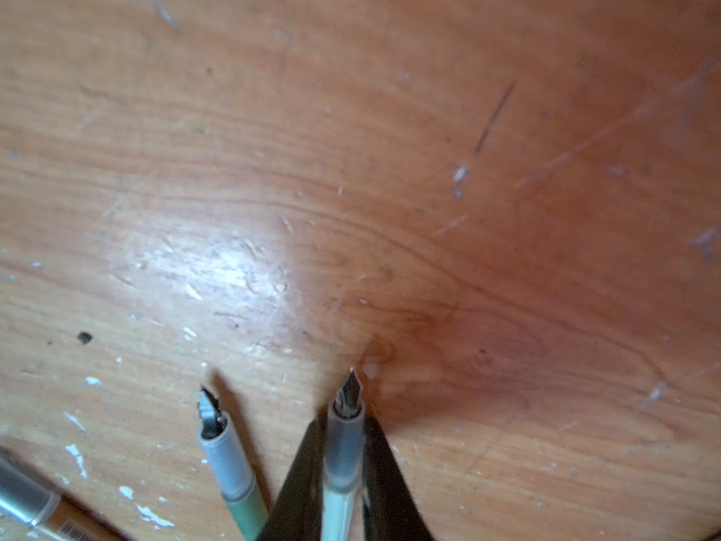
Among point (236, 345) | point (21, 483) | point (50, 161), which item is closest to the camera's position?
point (50, 161)

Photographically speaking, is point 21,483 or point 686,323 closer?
point 686,323

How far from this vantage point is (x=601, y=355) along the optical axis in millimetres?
80

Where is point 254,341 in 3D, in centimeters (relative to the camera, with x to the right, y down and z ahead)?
(-2.9, 1.8, 8.2)

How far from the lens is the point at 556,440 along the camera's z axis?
97 mm

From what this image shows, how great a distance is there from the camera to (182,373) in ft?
0.294

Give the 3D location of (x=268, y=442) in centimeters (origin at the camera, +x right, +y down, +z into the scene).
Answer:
(-3.2, 5.5, 10.4)

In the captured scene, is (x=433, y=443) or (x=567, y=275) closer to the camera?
(x=567, y=275)

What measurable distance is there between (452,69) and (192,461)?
0.141 m

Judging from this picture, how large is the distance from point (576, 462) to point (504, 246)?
81 mm

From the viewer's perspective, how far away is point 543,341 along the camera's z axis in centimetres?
7.9

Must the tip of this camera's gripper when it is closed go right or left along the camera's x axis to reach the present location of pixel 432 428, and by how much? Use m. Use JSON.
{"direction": "right", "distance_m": 0.029}

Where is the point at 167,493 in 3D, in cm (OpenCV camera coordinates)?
(-8.1, 8.8, 12.5)

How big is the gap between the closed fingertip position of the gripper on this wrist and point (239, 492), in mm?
42

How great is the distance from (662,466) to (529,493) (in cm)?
3.9

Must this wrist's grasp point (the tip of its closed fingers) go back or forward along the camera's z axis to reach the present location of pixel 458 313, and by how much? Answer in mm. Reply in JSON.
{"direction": "back", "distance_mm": 20}

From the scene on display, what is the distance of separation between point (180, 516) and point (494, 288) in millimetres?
162

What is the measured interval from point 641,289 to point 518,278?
2.7 centimetres

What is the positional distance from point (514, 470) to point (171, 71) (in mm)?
139

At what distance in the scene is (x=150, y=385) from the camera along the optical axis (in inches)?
3.66

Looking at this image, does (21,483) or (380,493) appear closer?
(380,493)

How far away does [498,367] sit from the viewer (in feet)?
0.274

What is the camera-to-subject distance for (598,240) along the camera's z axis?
6.5cm

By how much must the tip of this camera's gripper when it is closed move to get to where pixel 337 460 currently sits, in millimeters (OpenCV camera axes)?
(0, 5, -4)

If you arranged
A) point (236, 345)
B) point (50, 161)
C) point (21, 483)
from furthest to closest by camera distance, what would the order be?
point (21, 483) → point (236, 345) → point (50, 161)

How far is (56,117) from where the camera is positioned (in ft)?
0.184

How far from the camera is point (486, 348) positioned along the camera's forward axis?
8.0cm
